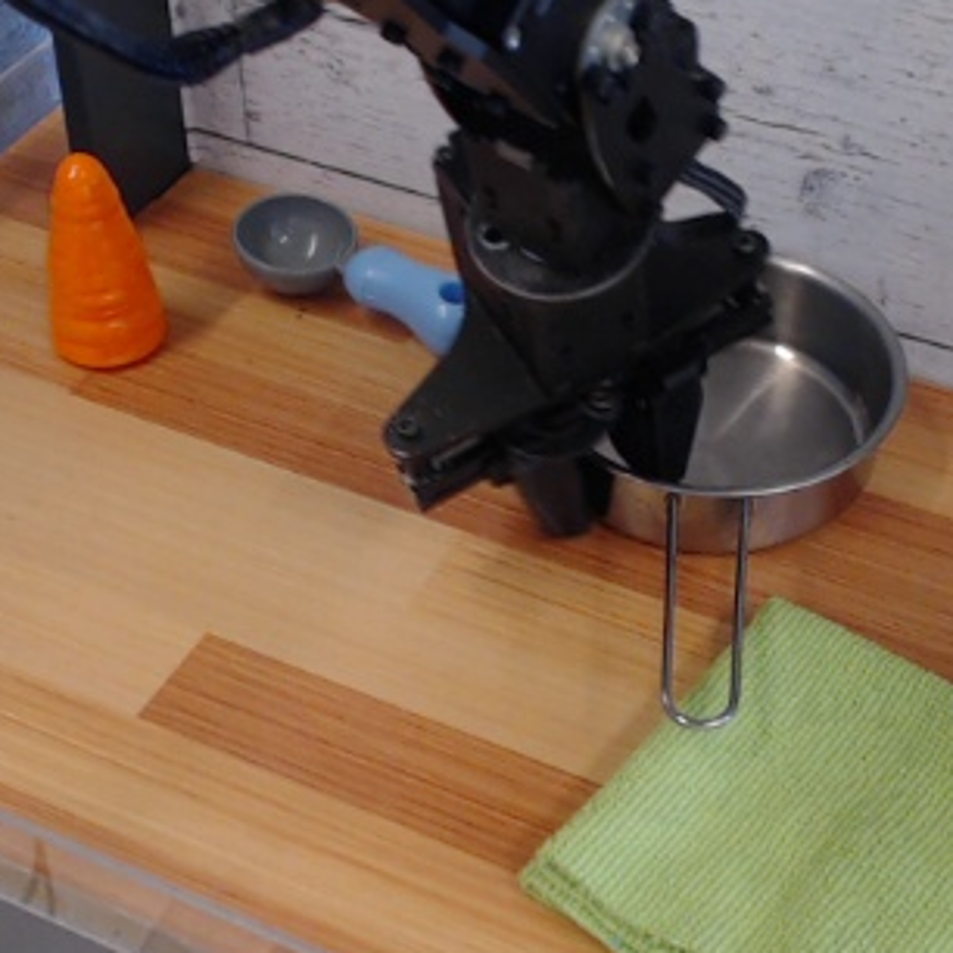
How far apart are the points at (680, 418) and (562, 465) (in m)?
0.035
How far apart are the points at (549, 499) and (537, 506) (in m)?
0.004
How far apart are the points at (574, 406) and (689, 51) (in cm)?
10.0
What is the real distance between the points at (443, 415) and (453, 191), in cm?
5.2
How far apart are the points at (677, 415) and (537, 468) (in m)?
0.041
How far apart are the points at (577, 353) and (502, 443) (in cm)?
3.3
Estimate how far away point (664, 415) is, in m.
0.464
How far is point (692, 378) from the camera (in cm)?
45.8
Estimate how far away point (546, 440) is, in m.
0.449
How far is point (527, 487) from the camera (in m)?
0.456
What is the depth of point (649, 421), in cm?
47.8
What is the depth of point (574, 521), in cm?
48.5
